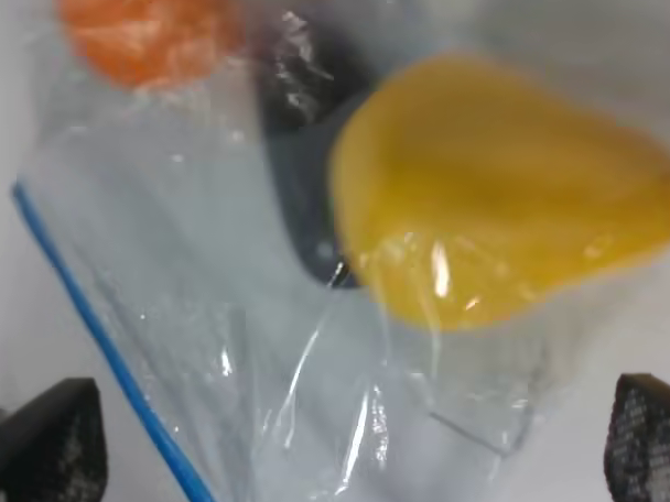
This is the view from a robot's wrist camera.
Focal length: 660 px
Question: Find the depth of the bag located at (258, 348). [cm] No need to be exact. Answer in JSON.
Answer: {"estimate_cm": 31}

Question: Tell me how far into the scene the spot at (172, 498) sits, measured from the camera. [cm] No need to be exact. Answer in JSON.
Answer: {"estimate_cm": 36}

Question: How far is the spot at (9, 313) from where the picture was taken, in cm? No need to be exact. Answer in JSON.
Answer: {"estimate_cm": 50}

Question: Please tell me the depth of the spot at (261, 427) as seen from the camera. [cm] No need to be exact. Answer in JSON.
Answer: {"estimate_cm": 31}

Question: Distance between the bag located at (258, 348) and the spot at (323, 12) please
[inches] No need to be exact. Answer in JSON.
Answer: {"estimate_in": 6}

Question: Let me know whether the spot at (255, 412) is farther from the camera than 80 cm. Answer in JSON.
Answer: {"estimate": false}

